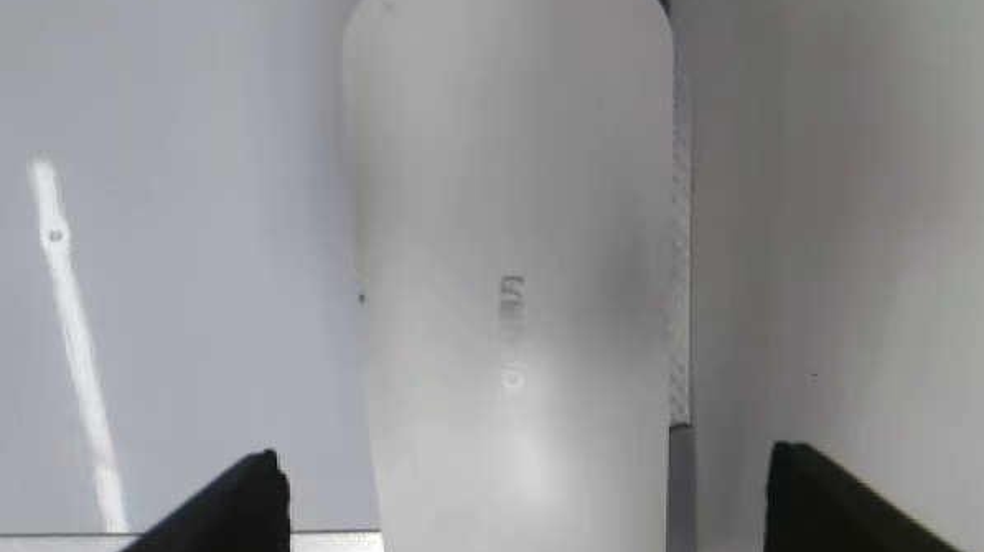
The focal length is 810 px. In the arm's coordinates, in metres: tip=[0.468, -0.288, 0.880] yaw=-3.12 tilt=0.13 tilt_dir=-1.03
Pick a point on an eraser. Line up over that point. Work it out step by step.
Eraser: at (513, 279)
Spot straight below the gripper: (534, 381)
Offset right in the image: about -0.004 m
Offset up in the image: about 0.021 m
Image right, in the arm's axes = (cos(yaw), sin(yaw)) = (cos(-3.12), sin(-3.12)) = (-1.000, -0.022)
Image up, in the arm's axes = (-sin(yaw), cos(yaw)) = (0.022, -1.000)
Move = offset right * image right + offset up * image up = -0.004 * (-1.000, -0.022) + 0.021 * (0.022, -1.000) = (0.004, -0.021) m
Target = tip + move = (0.468, -0.288) + (0.004, -0.021) = (0.472, -0.309) m
Length of the move = sqrt(0.004^2 + (-0.021)^2) = 0.021 m
Already lined up (within 0.02 m)? 0.021 >= 0.02, so no
